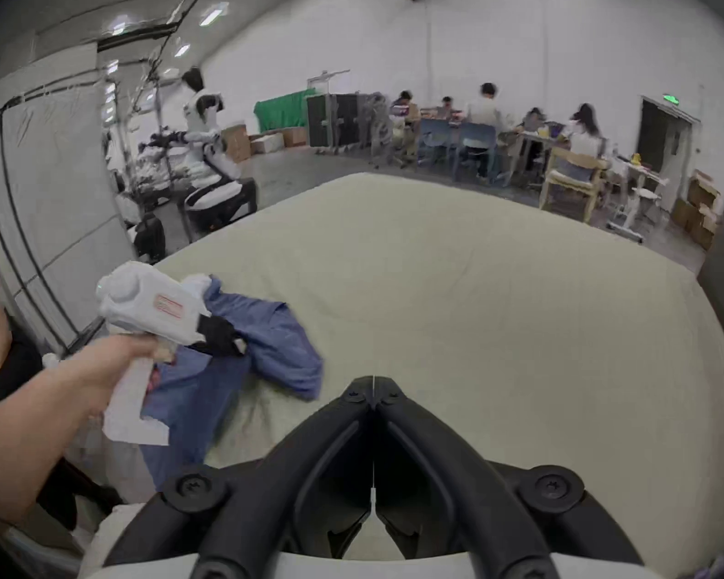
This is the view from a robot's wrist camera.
please estimate depth for the spot at pixel column 397, row 60
(a) 702.9 cm
(b) 455.0 cm
(c) 294.6 cm
(d) 190.7 cm
b
does the spot at pixel column 242, row 267 sit further than 30 cm away from the lens
(a) Yes
(b) No
a
Can you tell how far the spot at pixel column 491, row 347 is from the camera?
(a) 23.3 cm
(b) 44.2 cm
(c) 6.5 cm
(d) 12.3 cm
b
Is the distance from the camera to the spot at pixel column 575, row 225 smaller than the distance from the camera to the spot at pixel column 490, row 362?
(a) Yes
(b) No
b
How far away from the viewer does the spot at pixel column 577, row 198 sit?
(a) 646.3 cm
(b) 260.7 cm
(c) 410.5 cm
b
how far away is the spot at pixel column 224, row 190 from the camera in this shot
(a) 209.0 cm
(b) 98.5 cm
a
